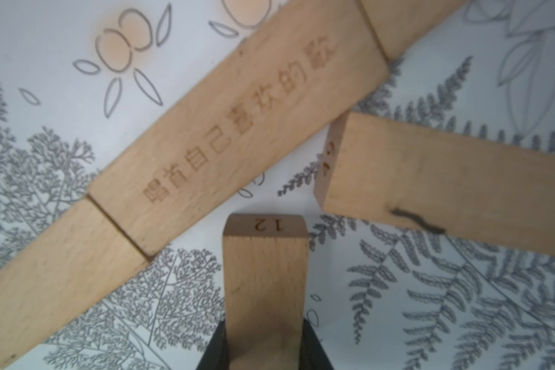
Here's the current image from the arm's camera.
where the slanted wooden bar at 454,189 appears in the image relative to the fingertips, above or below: above
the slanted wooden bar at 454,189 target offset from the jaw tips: 50 mm to the right, 61 mm up, 5 mm back
